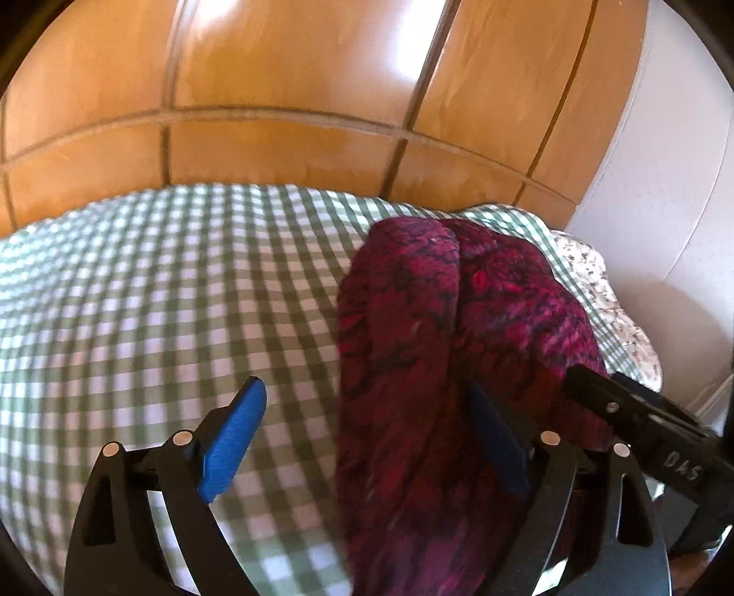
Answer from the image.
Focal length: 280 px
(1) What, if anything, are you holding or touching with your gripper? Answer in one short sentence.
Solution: My jaws are open and don't appear to be gripping anything, though one finger is over the dark red cloth.
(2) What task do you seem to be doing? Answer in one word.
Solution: Folding
(3) the depth at the green-and-white checked bed cover @ (137, 321)?
Solution: 0.195m
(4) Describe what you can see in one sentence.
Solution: An open black gripper with blue finger pads is over a crumpled dark red cloth on a green-and-white checked cover, with glossy orange-brown panels behind and another black device marked 'DAS' at the right.
